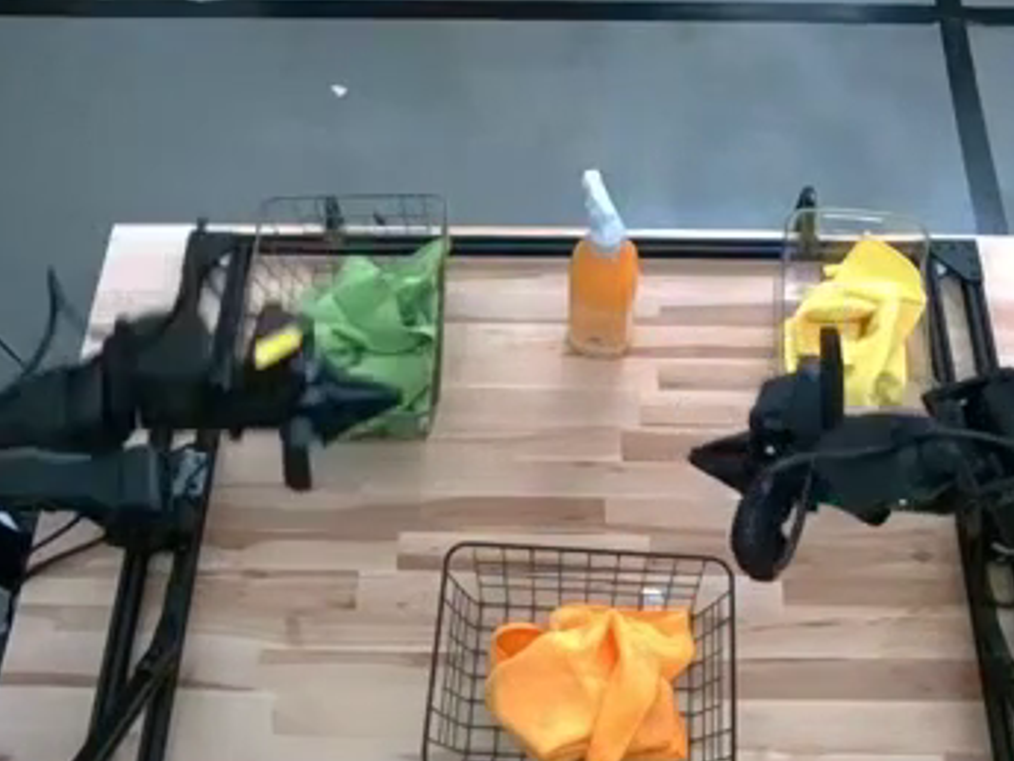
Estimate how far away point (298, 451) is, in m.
0.73
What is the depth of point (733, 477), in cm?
72.7
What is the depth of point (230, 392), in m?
0.77
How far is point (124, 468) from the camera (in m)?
0.91
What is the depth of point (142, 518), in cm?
91.3
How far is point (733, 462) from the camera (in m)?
0.71
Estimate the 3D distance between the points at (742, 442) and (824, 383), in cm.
7.7
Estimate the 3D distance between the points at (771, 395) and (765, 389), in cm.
1.1
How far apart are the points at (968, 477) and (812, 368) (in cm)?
16.4
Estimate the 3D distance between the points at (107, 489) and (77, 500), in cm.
3.0
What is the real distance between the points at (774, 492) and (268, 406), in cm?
41.7
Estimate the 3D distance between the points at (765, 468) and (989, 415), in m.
0.16
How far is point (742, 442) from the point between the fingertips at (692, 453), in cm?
4.9
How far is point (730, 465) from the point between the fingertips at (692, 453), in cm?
5.1
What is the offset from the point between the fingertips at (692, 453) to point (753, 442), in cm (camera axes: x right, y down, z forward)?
4.2, -1.1, -3.8
